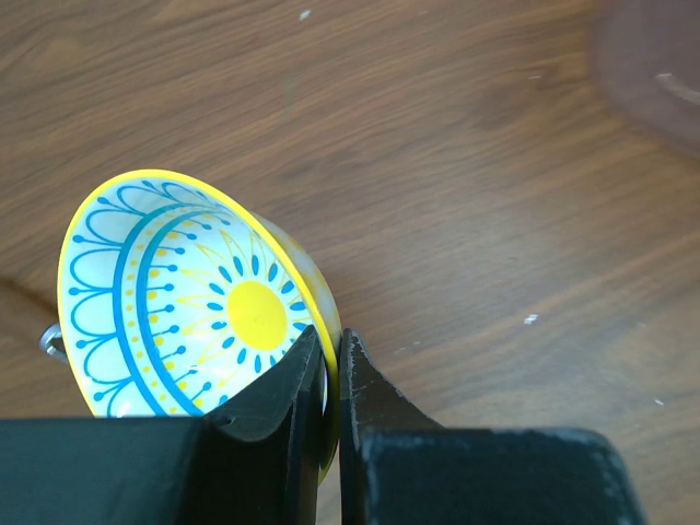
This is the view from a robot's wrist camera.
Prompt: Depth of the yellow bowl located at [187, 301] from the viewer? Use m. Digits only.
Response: 0.18

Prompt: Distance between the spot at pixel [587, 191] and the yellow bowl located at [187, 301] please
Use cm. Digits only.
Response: 25

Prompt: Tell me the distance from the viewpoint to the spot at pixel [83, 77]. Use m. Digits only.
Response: 0.33

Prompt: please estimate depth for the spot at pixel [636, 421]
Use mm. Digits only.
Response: 253

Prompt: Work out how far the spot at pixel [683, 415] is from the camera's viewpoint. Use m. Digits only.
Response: 0.25

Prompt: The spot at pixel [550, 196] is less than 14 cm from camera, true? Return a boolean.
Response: false

